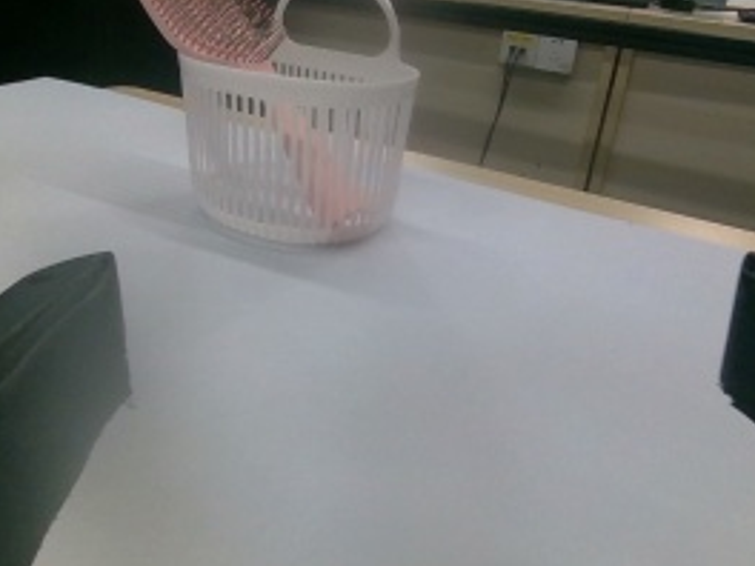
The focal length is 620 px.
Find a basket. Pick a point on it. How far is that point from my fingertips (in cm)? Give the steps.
Where the fingertips would meet: at (417, 266), depth: about 11.2 cm
Basket: at (298, 124), depth: about 31.2 cm
Forward = object depth - fingertip depth = 31.2 - 11.2 = 20.0 cm
Right of the fingertips: about -4.3 cm
Down from the fingertips: about -6.0 cm
Total distance = sqrt(forward^2 + right^2 + down^2) = sqrt(20.0^2 + (-4.3)^2 + (-6.0)^2) = 21.3 cm
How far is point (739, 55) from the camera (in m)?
1.279
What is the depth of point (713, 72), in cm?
132.3
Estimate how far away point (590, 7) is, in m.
1.340
